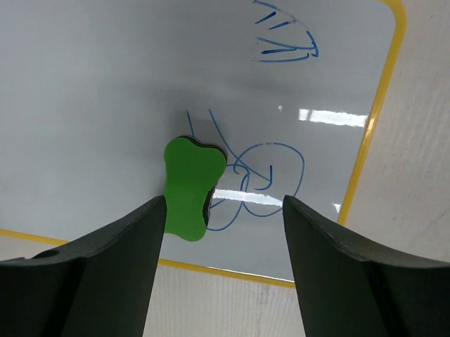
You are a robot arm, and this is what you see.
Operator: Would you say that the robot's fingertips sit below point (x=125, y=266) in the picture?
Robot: no
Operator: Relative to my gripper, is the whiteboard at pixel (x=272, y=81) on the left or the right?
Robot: right
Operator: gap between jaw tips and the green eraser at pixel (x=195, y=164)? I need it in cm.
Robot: 4.3
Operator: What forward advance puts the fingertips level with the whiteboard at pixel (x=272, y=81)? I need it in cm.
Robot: 7.7
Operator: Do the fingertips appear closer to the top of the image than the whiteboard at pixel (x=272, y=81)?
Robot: no
